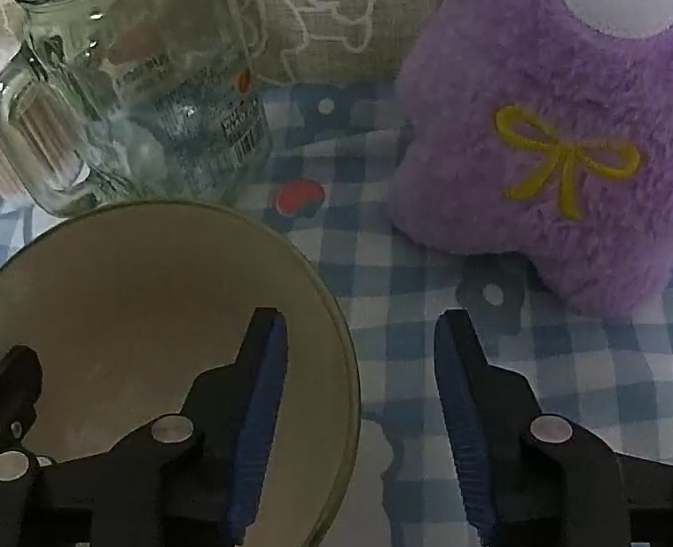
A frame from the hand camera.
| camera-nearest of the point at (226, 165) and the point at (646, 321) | point at (646, 321) |
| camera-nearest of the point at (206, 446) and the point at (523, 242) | point at (206, 446) |
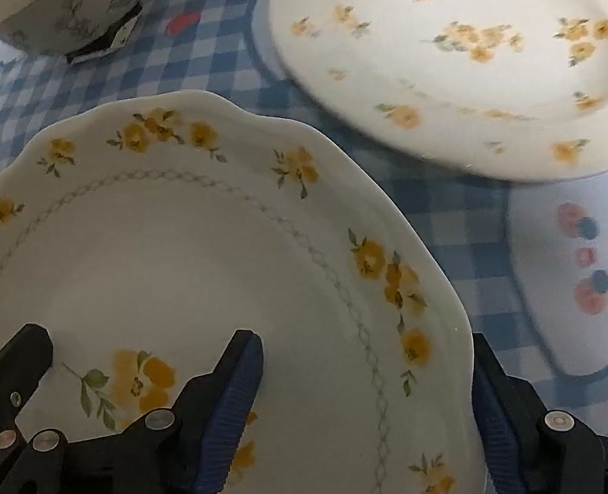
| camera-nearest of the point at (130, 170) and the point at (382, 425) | point at (382, 425) |
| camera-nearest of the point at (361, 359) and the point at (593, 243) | point at (361, 359) |
